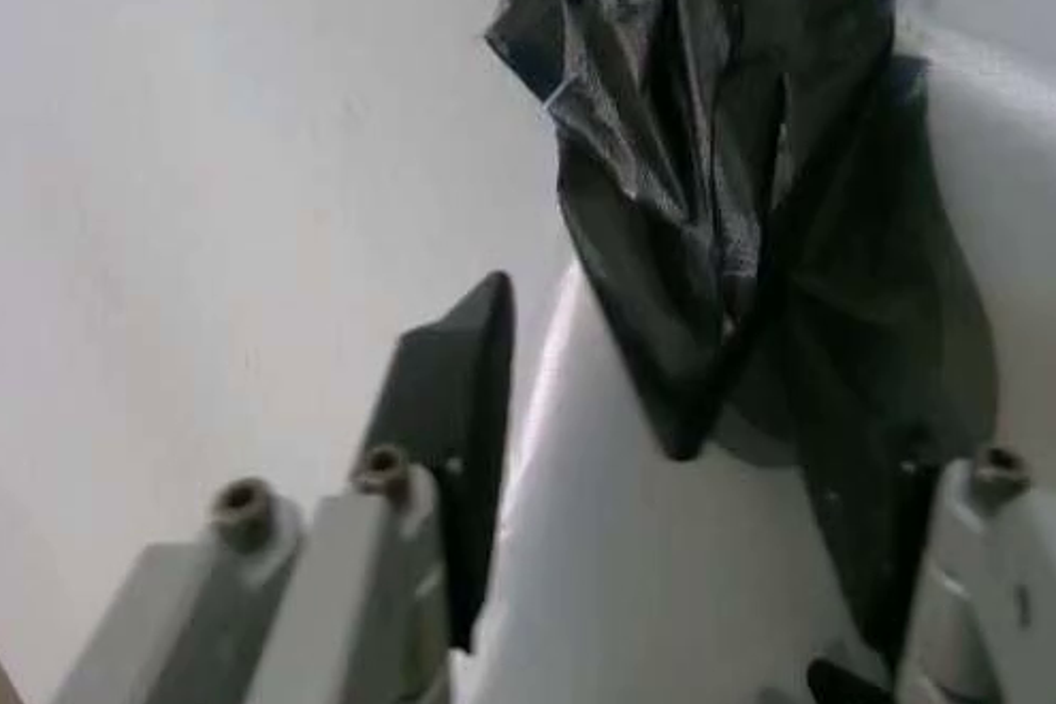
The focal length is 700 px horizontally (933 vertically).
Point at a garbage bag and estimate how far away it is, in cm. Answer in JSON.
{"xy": [752, 210], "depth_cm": 10.4}
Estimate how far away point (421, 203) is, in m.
0.210
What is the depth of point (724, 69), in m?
0.105
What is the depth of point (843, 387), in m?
0.102
